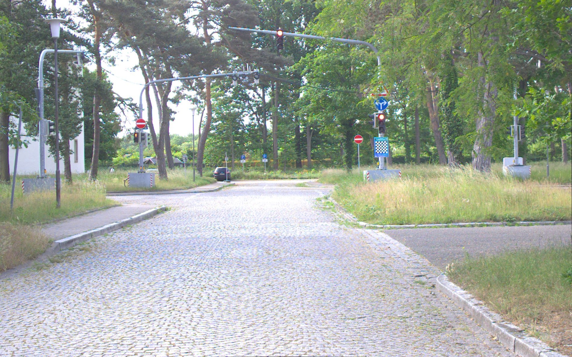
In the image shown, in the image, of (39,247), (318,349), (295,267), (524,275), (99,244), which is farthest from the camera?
(99,244)

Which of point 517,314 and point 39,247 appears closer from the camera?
point 517,314

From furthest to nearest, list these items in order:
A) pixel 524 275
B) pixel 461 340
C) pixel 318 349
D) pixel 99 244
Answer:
pixel 99 244, pixel 524 275, pixel 461 340, pixel 318 349

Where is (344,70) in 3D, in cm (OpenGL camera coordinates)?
(432, 747, -7359)

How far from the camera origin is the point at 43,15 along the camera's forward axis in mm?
57821

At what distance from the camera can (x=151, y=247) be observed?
18827 mm

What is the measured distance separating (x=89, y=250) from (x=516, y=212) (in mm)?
10636

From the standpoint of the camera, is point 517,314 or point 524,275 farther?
point 524,275

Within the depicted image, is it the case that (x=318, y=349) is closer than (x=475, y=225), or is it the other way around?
(x=318, y=349)

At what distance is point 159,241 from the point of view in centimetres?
2030

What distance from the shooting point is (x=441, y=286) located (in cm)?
1316

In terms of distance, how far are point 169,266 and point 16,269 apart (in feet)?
8.25

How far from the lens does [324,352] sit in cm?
823

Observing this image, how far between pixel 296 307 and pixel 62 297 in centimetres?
314

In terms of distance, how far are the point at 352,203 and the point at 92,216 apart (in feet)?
29.3

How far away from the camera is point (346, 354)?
8.16 metres

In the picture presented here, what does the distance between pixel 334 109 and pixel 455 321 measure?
64.8 metres

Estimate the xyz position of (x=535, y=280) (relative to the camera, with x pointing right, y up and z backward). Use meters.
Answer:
(2.58, -1.08, -10.49)

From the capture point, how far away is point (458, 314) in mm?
10670

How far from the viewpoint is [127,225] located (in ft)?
84.4

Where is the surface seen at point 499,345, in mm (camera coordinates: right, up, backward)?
(1877, -1478, -8902)

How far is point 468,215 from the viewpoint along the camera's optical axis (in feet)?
79.5

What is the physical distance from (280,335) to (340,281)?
4.23 metres
